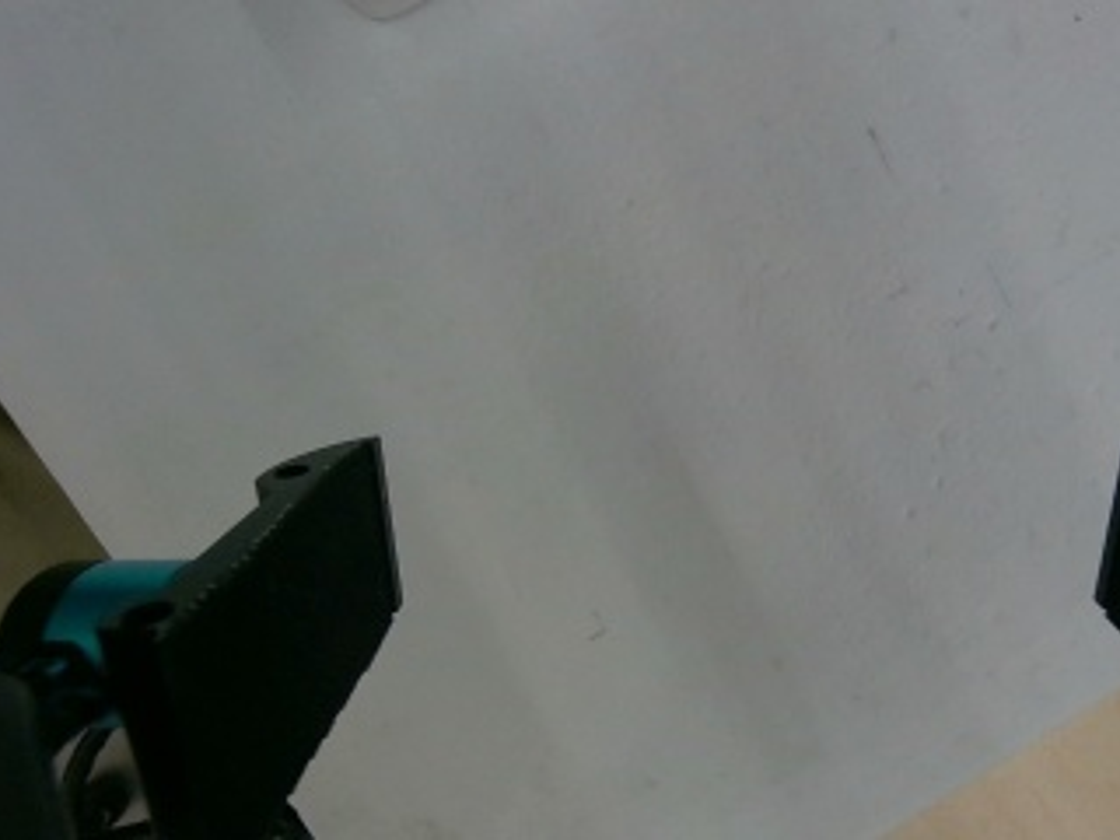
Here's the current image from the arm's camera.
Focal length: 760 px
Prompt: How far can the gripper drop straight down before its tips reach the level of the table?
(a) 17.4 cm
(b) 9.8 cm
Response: (b) 9.8 cm

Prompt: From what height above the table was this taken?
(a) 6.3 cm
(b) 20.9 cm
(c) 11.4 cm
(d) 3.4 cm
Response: (b) 20.9 cm

